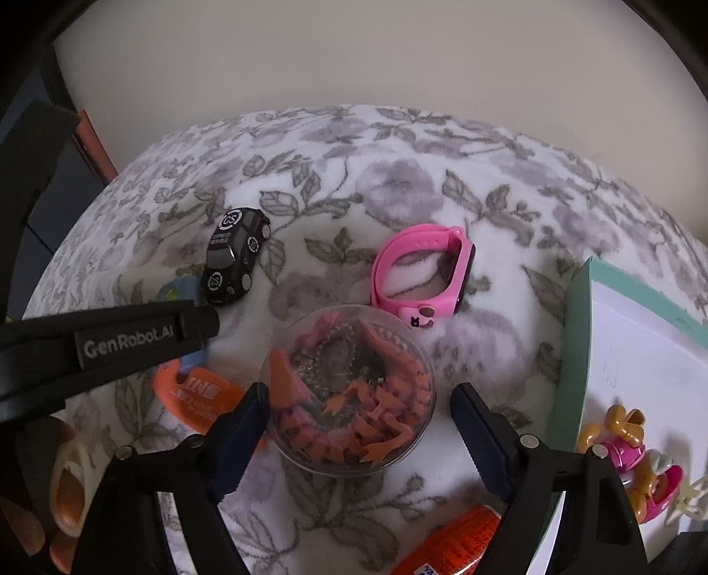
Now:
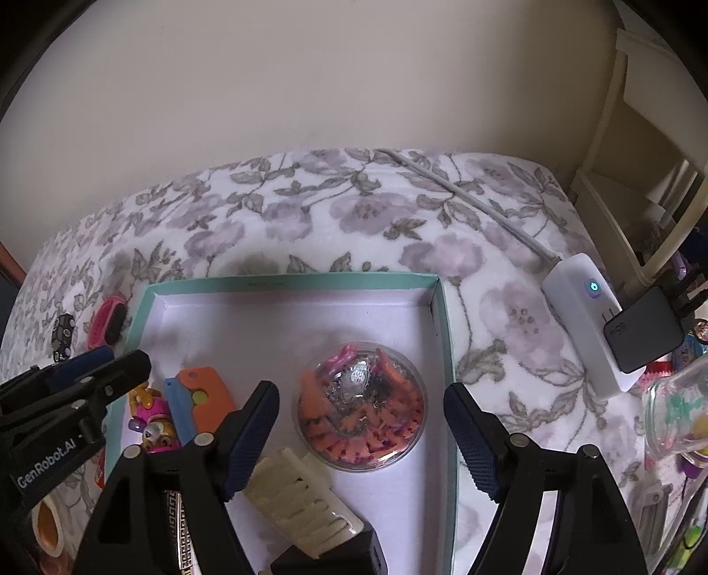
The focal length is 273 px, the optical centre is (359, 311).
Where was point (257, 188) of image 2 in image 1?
[594, 190]
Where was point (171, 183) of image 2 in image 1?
[446, 115]
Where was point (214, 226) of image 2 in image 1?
[578, 210]
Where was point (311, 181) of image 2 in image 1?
[638, 214]
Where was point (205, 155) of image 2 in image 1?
[499, 111]
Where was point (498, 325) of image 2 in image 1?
out of view
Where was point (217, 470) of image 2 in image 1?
on the gripper
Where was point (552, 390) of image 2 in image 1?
out of view
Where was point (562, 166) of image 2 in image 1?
out of view
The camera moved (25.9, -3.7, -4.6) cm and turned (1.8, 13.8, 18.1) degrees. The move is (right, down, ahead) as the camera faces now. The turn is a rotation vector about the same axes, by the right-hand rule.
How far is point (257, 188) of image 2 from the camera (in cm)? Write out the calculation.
Same point in image 1: (594, 190)
Lens distortion: too large to triangulate
Depth: about 27.2 cm
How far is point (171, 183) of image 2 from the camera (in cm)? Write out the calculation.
Same point in image 1: (446, 115)
Lens distortion: too large to triangulate
Depth: about 31.6 cm
